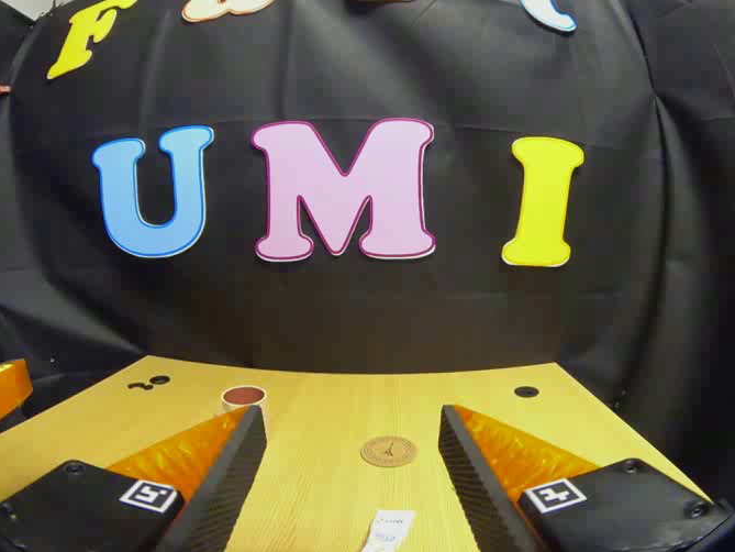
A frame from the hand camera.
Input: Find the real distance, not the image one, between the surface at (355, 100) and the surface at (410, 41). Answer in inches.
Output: 8.2 inches
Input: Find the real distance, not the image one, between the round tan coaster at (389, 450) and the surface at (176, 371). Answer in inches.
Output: 23.8 inches
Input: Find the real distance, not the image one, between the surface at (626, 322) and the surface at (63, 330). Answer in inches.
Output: 59.6 inches
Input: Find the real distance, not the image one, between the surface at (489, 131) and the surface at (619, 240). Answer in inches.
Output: 16.9 inches
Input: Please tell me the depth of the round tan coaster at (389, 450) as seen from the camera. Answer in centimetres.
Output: The round tan coaster at (389, 450) sits about 53.7 centimetres away.
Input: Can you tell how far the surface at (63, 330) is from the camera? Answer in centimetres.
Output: 71.0 centimetres.
